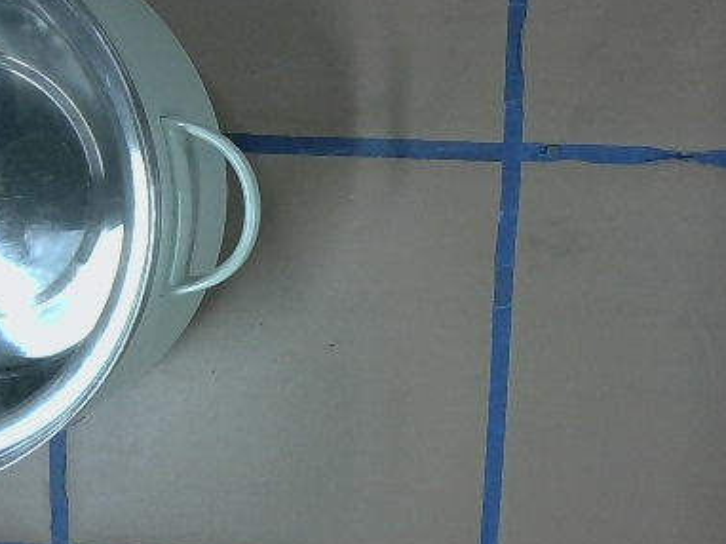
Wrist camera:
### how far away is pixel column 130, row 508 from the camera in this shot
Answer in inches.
19.9 in from the camera.

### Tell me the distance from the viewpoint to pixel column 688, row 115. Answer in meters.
That's 0.453 m.

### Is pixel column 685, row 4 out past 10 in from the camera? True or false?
True.

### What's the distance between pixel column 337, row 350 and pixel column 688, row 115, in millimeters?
I'd say 226 mm.

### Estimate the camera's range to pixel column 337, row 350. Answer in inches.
19.1 in from the camera.

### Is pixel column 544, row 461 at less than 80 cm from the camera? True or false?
True.

